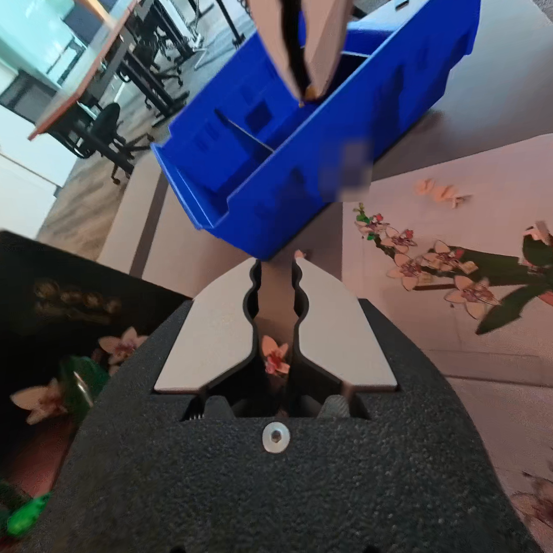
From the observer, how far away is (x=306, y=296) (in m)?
0.096

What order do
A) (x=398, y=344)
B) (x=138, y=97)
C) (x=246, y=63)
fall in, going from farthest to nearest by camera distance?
(x=138, y=97)
(x=246, y=63)
(x=398, y=344)

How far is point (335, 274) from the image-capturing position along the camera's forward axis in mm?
234

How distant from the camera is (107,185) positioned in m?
2.807

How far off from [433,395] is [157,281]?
1.305ft

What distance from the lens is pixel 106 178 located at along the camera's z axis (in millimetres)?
2920

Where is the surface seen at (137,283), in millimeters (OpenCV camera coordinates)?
(-122, 6, 205)

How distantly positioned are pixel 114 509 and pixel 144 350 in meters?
0.041

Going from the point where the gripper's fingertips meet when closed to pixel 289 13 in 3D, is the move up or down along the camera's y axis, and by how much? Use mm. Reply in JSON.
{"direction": "up", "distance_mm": 143}

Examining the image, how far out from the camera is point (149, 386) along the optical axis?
64 mm

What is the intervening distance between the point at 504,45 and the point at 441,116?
94mm

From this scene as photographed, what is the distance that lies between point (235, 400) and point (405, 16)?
52.5cm

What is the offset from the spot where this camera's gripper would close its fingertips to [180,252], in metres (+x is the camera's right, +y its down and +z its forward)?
(-0.158, -0.031, 0.237)

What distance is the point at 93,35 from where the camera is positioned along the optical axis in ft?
8.055

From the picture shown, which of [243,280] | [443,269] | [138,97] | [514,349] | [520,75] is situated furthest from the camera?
[138,97]

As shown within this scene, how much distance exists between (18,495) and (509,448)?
280 mm

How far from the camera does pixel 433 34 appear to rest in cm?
18.3

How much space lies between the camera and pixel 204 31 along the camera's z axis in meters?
3.233

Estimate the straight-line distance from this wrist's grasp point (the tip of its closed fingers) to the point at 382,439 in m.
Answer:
0.107

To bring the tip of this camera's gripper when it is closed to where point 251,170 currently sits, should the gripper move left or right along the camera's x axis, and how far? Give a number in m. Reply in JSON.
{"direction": "left", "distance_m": 0.039}

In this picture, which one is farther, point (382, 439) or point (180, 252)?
point (180, 252)

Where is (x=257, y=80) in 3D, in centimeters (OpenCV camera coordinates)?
(-2.7, -26.9, 31.8)

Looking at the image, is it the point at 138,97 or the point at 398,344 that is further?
the point at 138,97

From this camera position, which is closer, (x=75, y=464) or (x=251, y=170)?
(x=75, y=464)

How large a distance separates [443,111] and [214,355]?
12.94 inches

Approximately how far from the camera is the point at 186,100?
8.676ft

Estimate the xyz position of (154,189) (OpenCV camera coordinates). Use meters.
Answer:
(-0.276, -0.196, 0.523)
